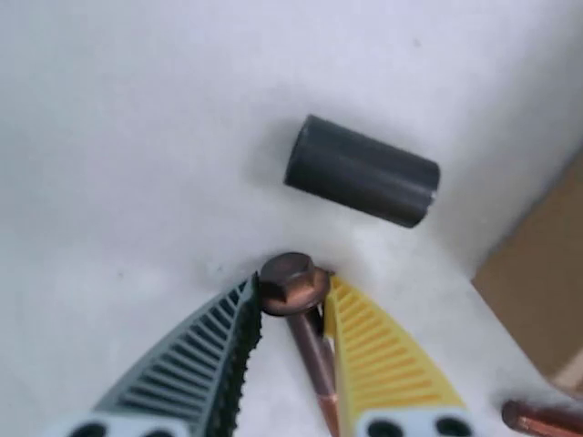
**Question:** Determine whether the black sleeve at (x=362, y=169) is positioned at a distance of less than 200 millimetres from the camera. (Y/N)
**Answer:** Y

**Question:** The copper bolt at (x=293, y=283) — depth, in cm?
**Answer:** The camera is 11.1 centimetres from the copper bolt at (x=293, y=283).

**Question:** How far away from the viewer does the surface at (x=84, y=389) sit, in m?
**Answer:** The camera is 0.139 metres from the surface at (x=84, y=389).

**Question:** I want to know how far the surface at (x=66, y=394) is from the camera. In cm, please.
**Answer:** Close to 14.0 centimetres.

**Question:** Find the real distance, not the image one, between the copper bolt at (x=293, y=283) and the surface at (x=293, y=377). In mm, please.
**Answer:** About 46 millimetres.

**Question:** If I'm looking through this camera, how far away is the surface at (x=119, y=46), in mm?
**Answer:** Roughly 99 millimetres from the viewpoint.

